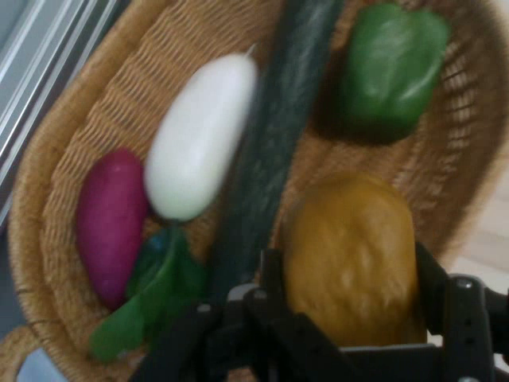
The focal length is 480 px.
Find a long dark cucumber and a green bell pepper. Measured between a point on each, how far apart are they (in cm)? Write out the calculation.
Long dark cucumber: at (270, 150), depth ≈ 33.0 cm
Green bell pepper: at (394, 68), depth ≈ 31.0 cm
Difference in the image plane ≈ 9.4 cm
Depth difference = 33.0 − 31.0 = 2.0 cm
Distance = √(difference in the image plane² + depth difference²) = √(9.4² + 2.0²) = 9.6 cm
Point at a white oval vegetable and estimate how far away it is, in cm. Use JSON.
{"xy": [200, 139], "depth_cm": 33.8}
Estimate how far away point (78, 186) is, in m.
0.370
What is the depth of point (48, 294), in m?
0.329
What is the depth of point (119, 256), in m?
0.340
